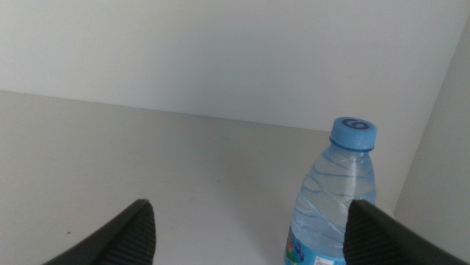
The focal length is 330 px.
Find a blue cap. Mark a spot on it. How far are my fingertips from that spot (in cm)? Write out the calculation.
Where the fingertips would meet: pixel (253, 220), depth ≈ 11.9 cm
Blue cap: pixel (353, 135), depth ≈ 23.1 cm
Forward = object depth - fingertip depth = 23.1 - 11.9 = 11.2 cm
Right of the fingertips ≈ 7.6 cm
Down from the fingertips ≈ -2.9 cm
Total distance = sqrt(forward^2 + right^2 + down^2) = sqrt(11.2^2 + 7.6^2 + (-2.9)^2) = 13.8 cm
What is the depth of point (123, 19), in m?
0.583
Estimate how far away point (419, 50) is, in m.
0.576
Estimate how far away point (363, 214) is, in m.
0.104
